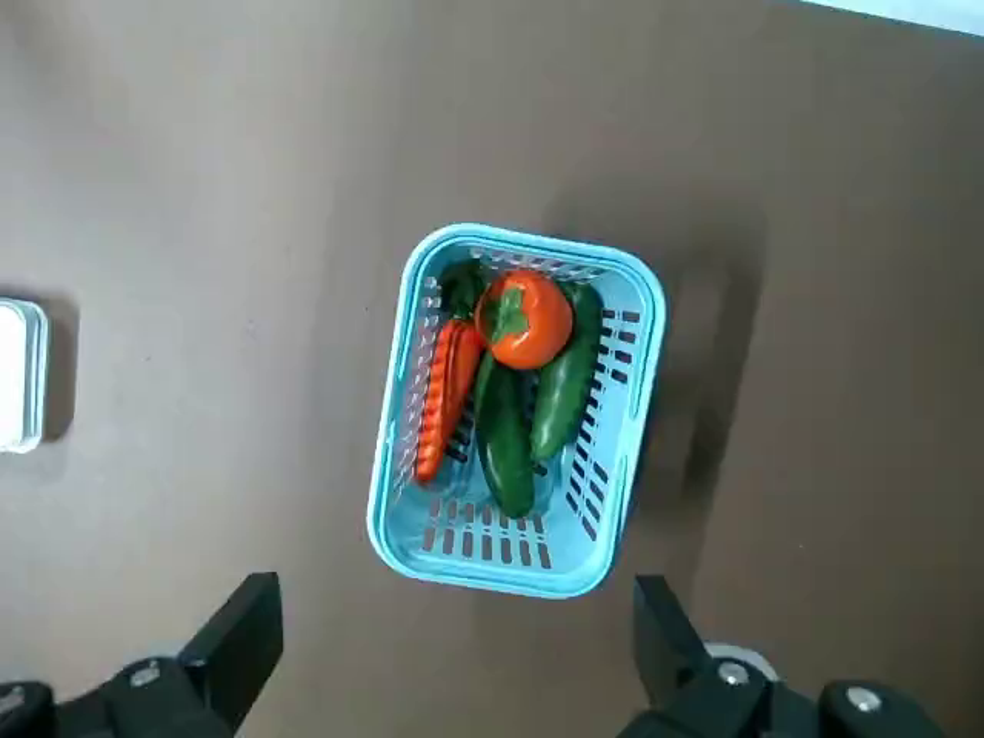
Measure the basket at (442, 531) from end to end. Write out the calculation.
Actual span ≈ 27.3 cm
Edges: (483, 588), (545, 237)
Span in pixels = sqrt((545 - 483)^2 + (588 - 237)^2) = 356 px
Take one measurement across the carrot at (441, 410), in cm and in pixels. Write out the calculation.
Actual span ≈ 16.7 cm
Edges: (422, 482), (465, 322)
Span in pixels = sqrt((465 - 422)^2 + (482 - 322)^2) = 166 px
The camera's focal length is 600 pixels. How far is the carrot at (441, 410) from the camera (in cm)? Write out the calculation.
Distance = focal length * actual span / span in pixels = 600 * 16.7 / 166 = 60.4 cm
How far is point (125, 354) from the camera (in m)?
0.587
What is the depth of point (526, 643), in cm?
63.9
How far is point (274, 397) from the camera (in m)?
0.597
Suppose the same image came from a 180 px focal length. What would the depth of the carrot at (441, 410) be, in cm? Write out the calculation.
Distance = focal length * actual span / span in pixels = 180 * 16.7 / 166 = 18.1 cm
